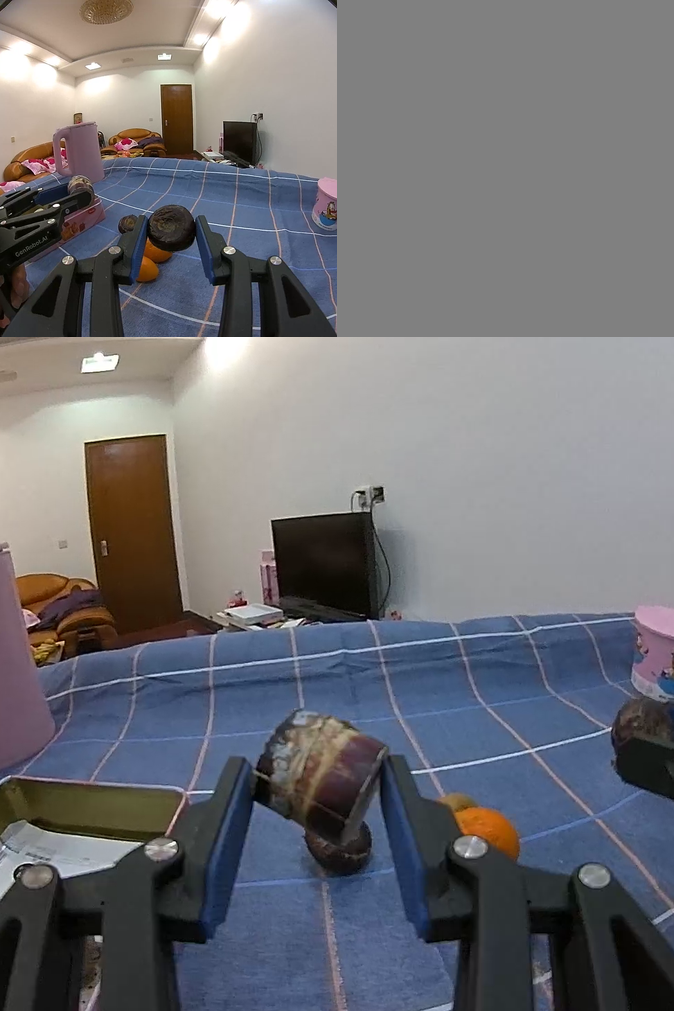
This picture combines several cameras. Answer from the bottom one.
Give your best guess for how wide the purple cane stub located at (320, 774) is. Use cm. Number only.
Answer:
3.2
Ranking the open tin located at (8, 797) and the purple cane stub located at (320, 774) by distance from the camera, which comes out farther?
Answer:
open tin
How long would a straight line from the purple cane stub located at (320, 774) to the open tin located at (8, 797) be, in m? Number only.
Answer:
0.253
